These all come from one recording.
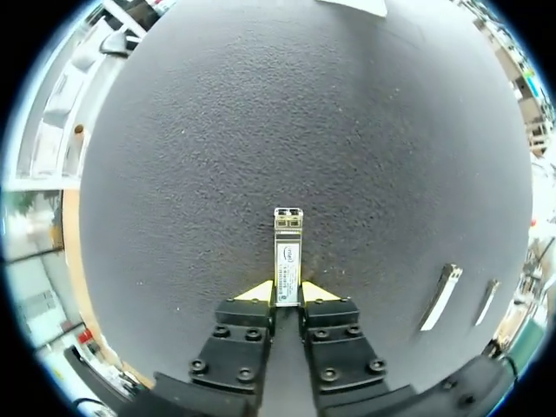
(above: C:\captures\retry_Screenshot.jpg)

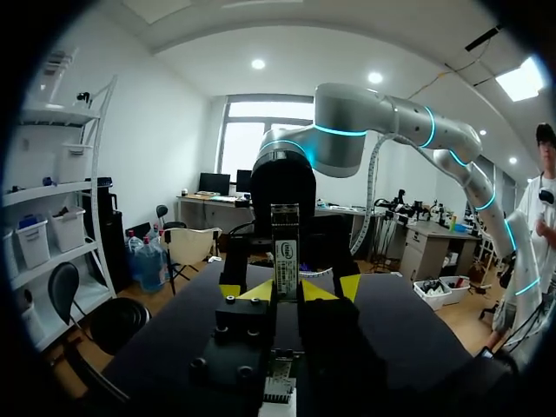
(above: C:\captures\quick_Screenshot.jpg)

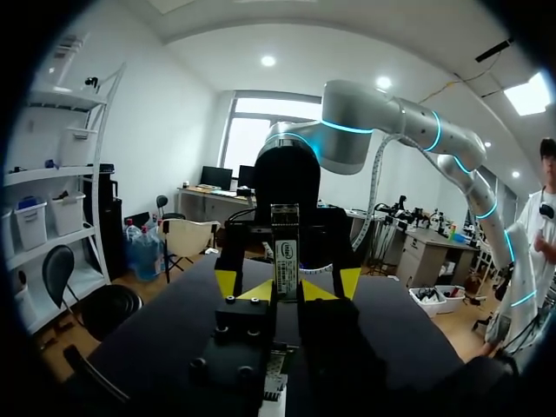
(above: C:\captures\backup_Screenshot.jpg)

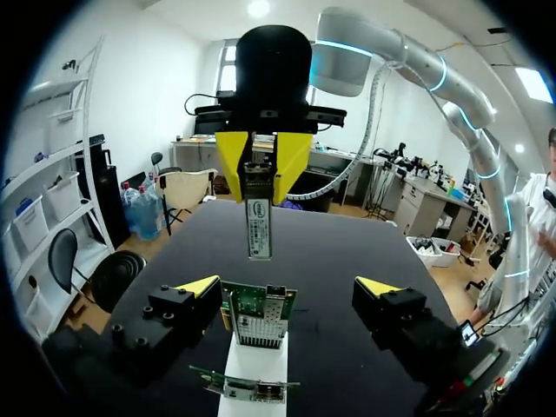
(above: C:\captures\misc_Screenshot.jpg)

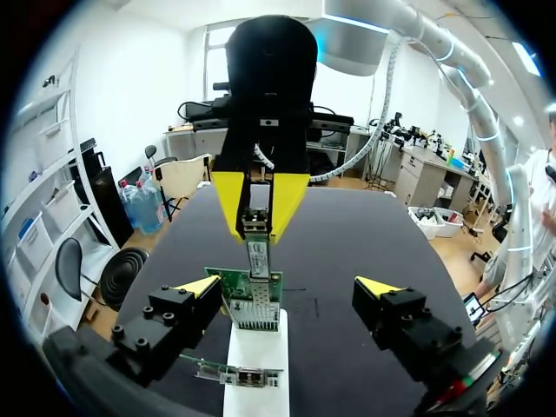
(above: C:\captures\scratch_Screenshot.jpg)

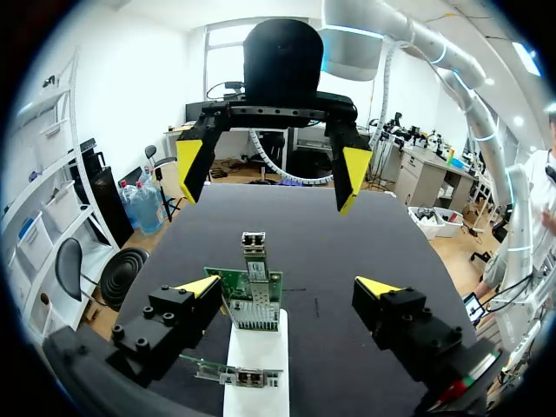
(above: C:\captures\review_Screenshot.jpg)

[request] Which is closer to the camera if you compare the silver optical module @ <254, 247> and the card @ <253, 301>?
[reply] The silver optical module
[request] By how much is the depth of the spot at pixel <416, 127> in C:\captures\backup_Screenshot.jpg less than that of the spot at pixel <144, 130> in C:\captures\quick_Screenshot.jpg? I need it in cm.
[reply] 131.5 cm
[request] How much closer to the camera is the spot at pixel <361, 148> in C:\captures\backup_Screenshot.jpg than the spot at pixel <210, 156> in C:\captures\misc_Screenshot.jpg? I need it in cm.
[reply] 254.0 cm
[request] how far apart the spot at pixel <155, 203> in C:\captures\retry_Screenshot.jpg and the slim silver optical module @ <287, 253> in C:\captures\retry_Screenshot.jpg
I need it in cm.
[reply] Approximately 9.6 cm
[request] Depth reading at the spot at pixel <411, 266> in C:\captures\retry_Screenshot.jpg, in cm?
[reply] Approximately 9.4 cm
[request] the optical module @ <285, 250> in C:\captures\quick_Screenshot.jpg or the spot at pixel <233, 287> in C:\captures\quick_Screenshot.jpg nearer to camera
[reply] The optical module @ <285, 250> in C:\captures\quick_Screenshot.jpg
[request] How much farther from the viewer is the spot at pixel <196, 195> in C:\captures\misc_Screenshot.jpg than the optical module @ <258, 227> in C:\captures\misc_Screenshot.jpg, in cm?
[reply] Approximately 117.9 cm
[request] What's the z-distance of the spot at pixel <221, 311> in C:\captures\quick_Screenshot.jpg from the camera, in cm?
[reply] Approximately 7.1 cm
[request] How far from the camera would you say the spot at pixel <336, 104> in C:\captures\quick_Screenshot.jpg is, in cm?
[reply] Approximately 24.4 cm
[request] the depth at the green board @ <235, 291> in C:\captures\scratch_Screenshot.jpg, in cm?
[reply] Approximately 15.2 cm
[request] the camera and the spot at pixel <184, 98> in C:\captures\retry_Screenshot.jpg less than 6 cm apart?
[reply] Nope
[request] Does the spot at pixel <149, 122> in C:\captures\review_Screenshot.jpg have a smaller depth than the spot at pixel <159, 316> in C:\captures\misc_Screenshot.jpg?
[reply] Nope
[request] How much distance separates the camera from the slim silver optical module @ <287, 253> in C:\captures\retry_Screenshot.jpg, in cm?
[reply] Approximately 9.6 cm
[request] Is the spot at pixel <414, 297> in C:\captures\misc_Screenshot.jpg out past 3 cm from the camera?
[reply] Yep
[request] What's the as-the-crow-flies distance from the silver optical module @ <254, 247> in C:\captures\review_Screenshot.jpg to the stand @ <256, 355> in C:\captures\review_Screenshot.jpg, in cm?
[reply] Approximately 17.4 cm
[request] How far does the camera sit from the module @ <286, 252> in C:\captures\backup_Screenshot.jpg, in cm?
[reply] Approximately 10.2 cm
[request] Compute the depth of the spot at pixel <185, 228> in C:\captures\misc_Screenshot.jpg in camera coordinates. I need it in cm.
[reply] Approximately 42.6 cm
